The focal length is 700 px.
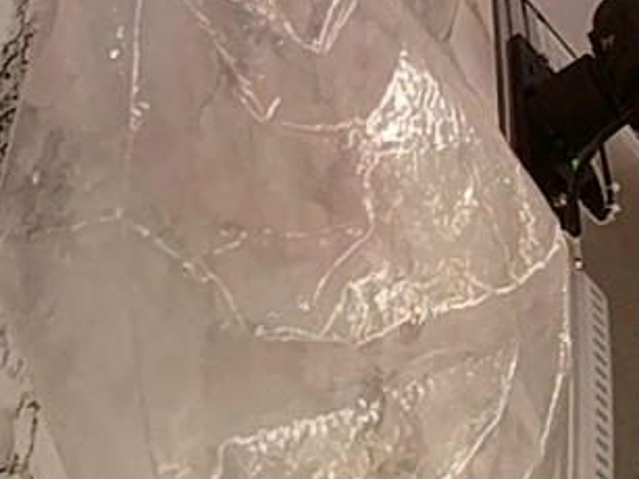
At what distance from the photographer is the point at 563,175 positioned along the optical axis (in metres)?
0.513

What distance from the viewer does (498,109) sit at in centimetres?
51.2

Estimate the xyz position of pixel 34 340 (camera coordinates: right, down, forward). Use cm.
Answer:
(-8.6, 3.1, 19.8)

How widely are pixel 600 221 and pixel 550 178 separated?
0.281 feet

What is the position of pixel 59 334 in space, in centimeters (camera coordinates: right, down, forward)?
(-8.0, 3.0, 20.5)

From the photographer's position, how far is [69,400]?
7.80 inches

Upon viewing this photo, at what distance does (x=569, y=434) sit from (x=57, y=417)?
307 millimetres

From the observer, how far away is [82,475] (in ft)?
0.627

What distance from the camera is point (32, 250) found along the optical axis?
209 mm

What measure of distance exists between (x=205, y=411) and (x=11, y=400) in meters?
0.068

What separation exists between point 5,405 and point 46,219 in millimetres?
64

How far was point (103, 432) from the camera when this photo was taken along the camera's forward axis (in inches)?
7.95

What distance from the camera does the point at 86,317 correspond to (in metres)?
0.214

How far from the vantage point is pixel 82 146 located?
0.780 ft

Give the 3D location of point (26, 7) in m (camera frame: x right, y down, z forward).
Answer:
(-0.112, -0.091, 0.246)

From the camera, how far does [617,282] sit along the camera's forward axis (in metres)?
0.531
